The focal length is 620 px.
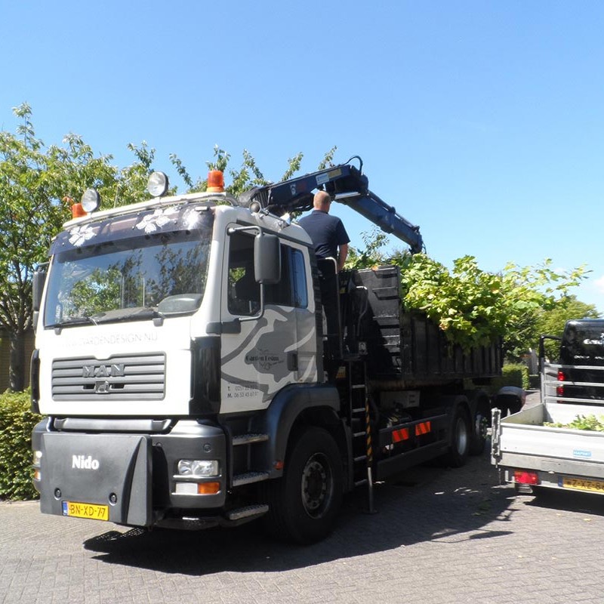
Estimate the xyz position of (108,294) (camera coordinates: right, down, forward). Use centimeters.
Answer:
(-170, -6, 541)

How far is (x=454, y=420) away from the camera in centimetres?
932

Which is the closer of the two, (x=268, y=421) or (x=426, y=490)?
(x=268, y=421)

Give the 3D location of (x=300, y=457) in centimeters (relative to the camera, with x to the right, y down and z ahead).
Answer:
(-2, 139, 550)

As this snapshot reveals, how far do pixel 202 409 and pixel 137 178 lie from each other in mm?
9051

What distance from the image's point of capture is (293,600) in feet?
14.3

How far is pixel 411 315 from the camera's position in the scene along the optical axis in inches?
301

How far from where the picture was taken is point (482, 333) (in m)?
8.32

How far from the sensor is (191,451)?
4605mm

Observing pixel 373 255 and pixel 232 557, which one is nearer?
pixel 232 557

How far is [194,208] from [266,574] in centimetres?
303

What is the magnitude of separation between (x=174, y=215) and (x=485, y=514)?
184 inches

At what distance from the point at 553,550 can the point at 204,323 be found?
3.67 meters

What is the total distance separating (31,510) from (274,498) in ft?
12.6

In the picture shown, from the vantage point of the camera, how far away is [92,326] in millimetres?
5312

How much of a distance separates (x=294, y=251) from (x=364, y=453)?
2353 mm

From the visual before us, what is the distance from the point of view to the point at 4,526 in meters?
6.73

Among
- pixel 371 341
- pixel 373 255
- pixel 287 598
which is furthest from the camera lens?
pixel 373 255

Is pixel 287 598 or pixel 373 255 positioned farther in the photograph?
pixel 373 255

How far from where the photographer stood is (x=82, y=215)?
625 cm

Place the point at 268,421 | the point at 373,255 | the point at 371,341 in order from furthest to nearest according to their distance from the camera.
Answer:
the point at 373,255 → the point at 371,341 → the point at 268,421

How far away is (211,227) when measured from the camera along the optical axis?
16.6ft

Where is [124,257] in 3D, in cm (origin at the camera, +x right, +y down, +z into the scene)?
(-156, -39, 541)
